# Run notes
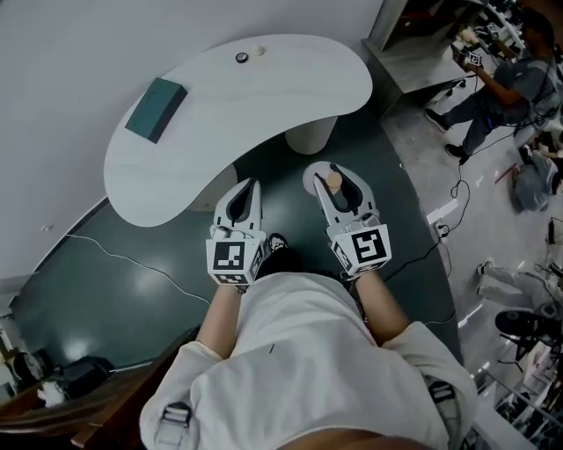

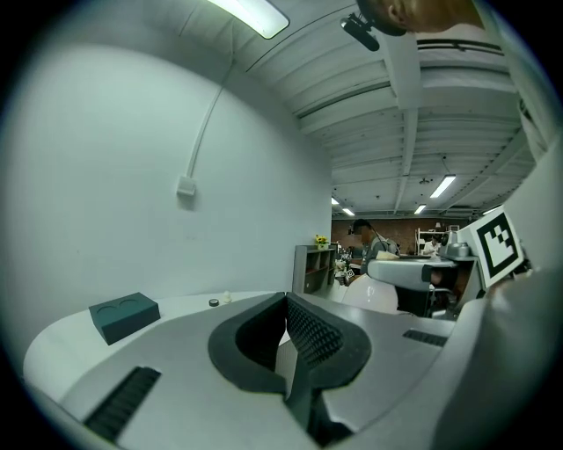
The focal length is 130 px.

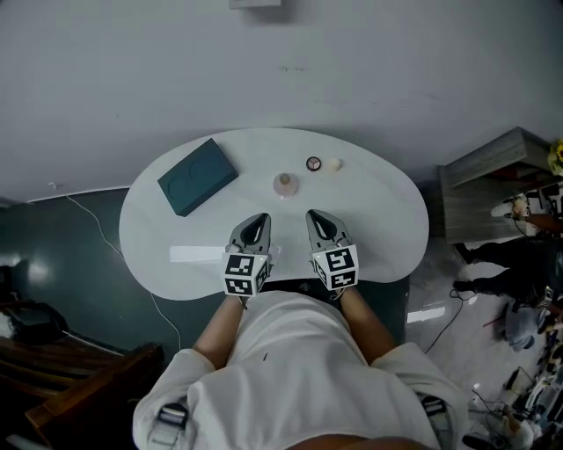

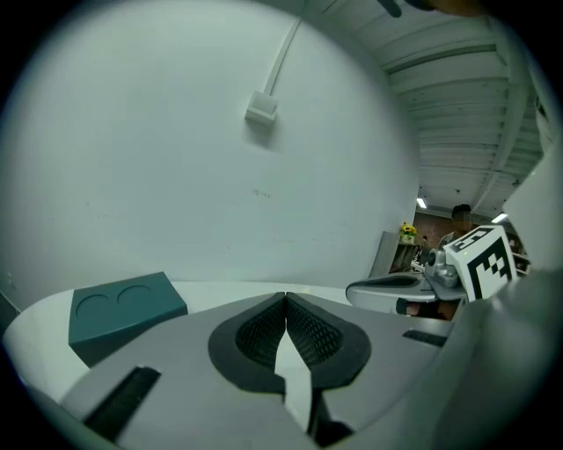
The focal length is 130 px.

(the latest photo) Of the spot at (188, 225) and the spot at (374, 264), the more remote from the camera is the spot at (374, 264).
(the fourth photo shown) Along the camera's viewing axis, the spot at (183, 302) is 21.8 centimetres out.
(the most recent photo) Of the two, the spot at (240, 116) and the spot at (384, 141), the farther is the spot at (384, 141).
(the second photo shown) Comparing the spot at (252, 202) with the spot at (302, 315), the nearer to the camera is the spot at (302, 315).
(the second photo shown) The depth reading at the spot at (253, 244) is 96.3 centimetres.
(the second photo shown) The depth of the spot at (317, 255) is 148.1 centimetres.
